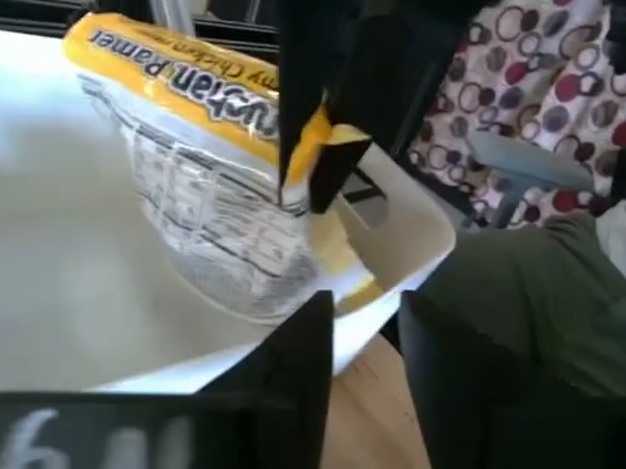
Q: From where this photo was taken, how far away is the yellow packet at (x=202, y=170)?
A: 5.9 inches
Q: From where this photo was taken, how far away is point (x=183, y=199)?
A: 6.6 inches
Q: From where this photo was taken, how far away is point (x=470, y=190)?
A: 82.2 inches
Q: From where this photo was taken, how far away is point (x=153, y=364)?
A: 6.7 inches
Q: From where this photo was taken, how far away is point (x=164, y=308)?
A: 7.6 inches
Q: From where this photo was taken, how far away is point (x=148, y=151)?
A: 6.3 inches
